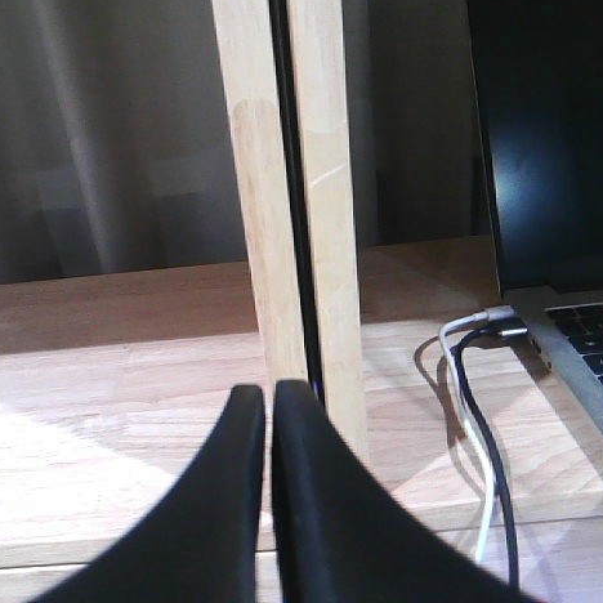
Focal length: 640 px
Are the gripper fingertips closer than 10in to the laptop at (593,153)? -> no
